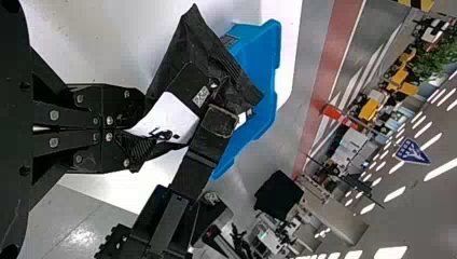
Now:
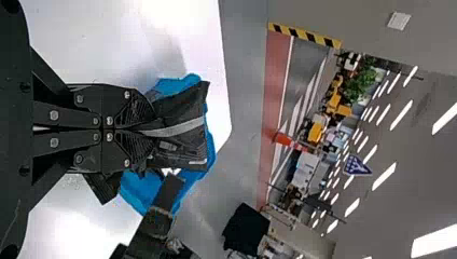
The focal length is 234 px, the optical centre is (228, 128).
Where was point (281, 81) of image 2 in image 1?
[342, 49]
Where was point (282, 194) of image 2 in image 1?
[319, 168]
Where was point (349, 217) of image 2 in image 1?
[389, 203]
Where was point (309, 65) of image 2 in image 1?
[379, 32]
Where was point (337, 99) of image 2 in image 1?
[403, 76]
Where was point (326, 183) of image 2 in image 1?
[368, 165]
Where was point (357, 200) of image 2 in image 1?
[402, 187]
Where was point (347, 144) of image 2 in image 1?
[403, 127]
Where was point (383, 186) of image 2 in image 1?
[438, 178]
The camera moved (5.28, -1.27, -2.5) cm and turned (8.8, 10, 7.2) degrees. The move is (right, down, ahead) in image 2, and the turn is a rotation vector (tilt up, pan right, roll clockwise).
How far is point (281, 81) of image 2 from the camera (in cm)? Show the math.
Same point in image 1: (342, 49)
Lens distortion: small
With the camera's turn undone = (342, 49) rotated by (-8.8, -10, -7.2) degrees = (284, 81)
Disparity in x = 284 − 281 = 3 px, too small to triangulate
Estimated depth ≈ 401.8 cm
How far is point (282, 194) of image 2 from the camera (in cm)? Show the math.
Same point in image 1: (319, 168)
Lens distortion: small
With the camera's turn undone = (319, 168) rotated by (-8.8, -10, -7.2) degrees = (283, 194)
Disparity in x = 283 − 282 = 1 px, too small to triangulate
Estimated depth ≈ 850.8 cm
